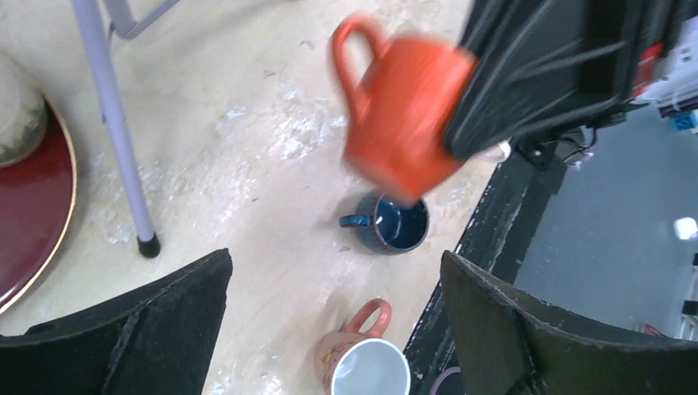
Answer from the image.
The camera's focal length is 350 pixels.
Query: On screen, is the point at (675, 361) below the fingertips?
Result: yes
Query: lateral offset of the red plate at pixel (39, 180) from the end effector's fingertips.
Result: left: 11.4 inches
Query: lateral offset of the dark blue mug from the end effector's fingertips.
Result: right: 2.2 inches
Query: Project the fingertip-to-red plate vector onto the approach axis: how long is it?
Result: 6.1 inches
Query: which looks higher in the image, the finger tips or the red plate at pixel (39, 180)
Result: the red plate at pixel (39, 180)
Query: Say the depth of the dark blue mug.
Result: 18.2 inches
